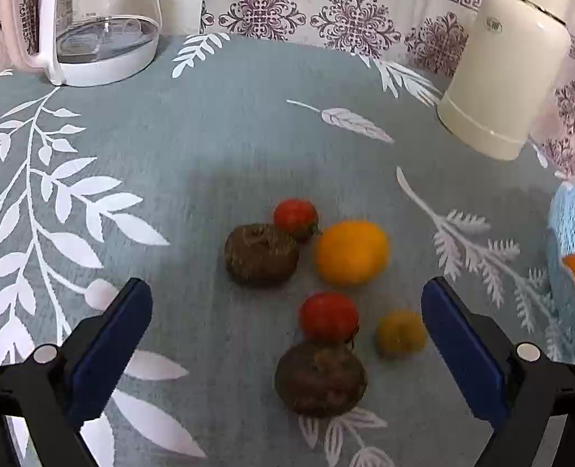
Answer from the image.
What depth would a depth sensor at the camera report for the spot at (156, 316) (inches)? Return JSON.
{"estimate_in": 7}
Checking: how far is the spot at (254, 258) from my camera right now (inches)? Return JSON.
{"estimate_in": 7}
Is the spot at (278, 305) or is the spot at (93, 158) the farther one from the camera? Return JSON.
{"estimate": "spot at (93, 158)"}
